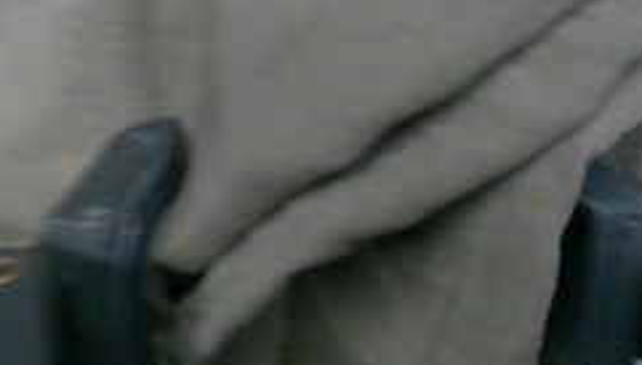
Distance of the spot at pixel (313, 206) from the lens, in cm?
8.7 centimeters.
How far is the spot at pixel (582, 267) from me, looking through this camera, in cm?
8.2 centimeters.
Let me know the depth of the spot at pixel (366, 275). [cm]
9.4 centimeters.
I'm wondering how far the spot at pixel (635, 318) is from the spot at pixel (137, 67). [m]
0.124 meters.
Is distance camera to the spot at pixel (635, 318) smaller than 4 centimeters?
No.
